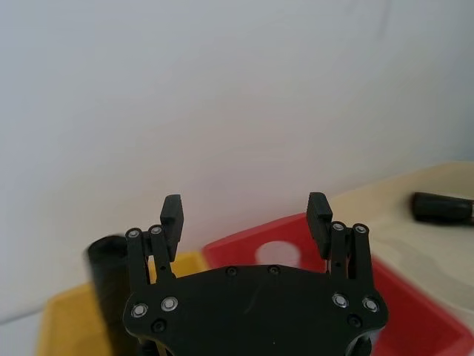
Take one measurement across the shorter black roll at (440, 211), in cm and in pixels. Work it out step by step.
Actual span ≈ 5.8 cm
Opposite edges: (439, 225), (443, 195)
Apparent span = √((443 − 439)² + (225 − 195)²) = 30 px
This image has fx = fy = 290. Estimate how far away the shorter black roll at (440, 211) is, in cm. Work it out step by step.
Distance = focal length × actual span / apparent span = 290 × 5.8 / 30 = 56.1 cm
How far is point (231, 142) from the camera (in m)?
0.42
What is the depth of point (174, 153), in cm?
38.7
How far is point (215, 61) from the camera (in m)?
0.37
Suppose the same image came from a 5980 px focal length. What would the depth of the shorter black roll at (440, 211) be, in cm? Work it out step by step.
Distance = focal length × actual span / apparent span = 5980 × 5.8 / 30 = 1156.1 cm
